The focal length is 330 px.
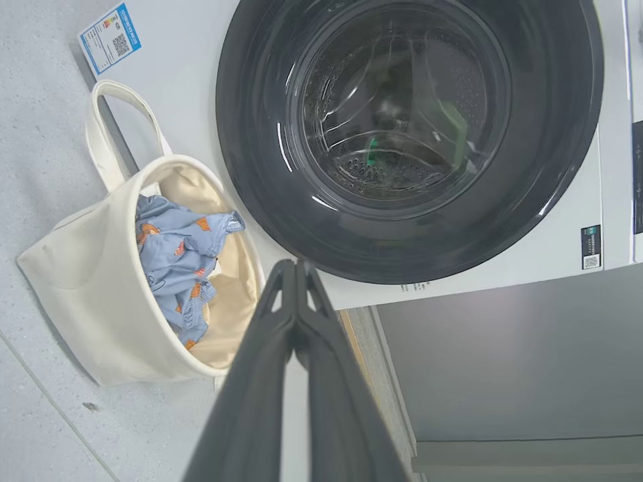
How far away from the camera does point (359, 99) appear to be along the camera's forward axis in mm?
484

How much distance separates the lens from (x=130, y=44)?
18.77 inches

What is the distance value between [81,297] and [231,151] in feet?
0.871

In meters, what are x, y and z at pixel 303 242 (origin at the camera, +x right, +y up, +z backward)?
(-0.029, -0.004, -0.512)

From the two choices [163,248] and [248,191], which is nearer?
[163,248]

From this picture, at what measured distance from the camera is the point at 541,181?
418mm

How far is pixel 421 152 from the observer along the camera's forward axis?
1.577 ft

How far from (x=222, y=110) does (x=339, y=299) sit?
1.188ft

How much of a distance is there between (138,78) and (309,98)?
27.8cm

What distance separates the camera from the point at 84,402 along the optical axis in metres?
0.452

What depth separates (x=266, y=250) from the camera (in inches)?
22.32

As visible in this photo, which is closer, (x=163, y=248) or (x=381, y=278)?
(x=163, y=248)

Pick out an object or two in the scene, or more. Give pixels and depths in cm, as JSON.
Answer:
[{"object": "perforated drum", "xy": [392, 174], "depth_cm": 50.2}]

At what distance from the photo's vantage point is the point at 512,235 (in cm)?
43.8

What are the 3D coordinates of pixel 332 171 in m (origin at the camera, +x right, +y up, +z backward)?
(0.018, 0.109, -0.517)

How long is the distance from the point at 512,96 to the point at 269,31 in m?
0.324

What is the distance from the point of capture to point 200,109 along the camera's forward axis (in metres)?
0.497
